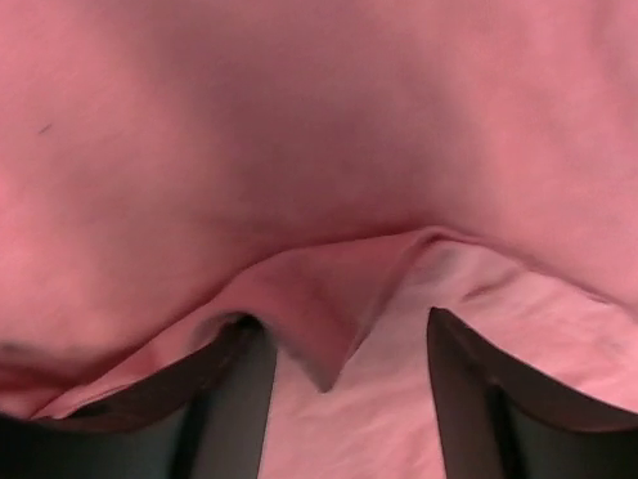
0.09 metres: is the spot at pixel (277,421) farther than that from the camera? yes
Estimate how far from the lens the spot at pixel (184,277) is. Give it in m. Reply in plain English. The spot at pixel (184,277) sits about 0.14 metres away.
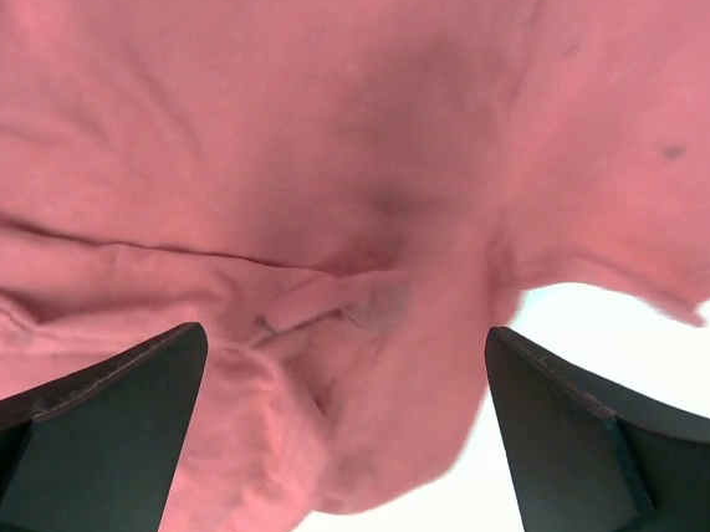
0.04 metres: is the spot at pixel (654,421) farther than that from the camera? yes
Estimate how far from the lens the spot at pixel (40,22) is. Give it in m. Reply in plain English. The spot at pixel (40,22) sits about 0.19 metres away.
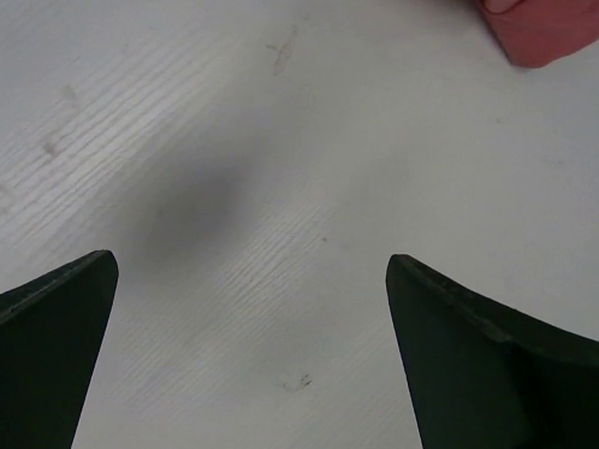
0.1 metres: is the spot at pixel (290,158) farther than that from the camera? yes
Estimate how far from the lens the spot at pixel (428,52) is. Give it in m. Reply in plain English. The spot at pixel (428,52) sits about 0.27 metres away.
